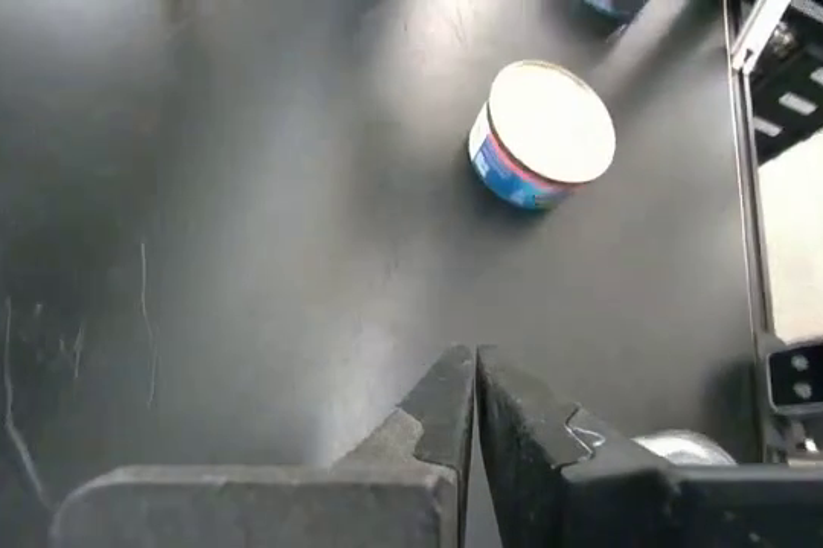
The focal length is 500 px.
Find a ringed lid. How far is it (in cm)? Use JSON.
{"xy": [549, 113], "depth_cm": 30.1}
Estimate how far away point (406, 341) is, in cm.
26.4
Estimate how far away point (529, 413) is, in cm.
7.1
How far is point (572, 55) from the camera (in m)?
0.388
